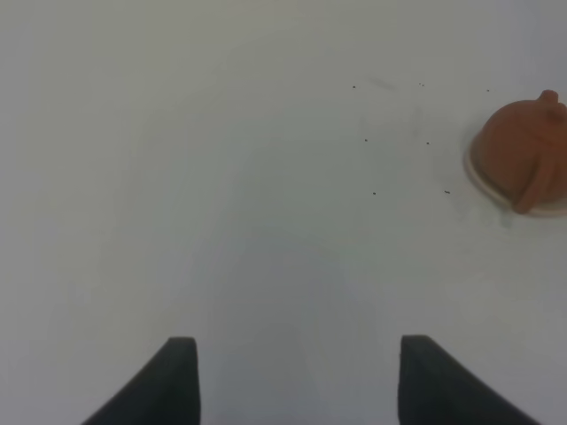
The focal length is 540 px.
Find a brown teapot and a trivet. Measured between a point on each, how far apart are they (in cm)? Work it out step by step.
Brown teapot: pixel (526, 150), depth: about 39.7 cm
Trivet: pixel (483, 181), depth: about 42.0 cm
Difference in the image plane: about 3.1 cm
Depth difference = 42.0 - 39.7 = 2.3 cm
Straight-line distance = sqrt(difference in the image plane^2 + depth difference^2) = sqrt(3.1^2 + 2.3^2) = 3.9 cm
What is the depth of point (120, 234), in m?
0.391
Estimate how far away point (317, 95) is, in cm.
47.6
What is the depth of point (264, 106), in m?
0.468
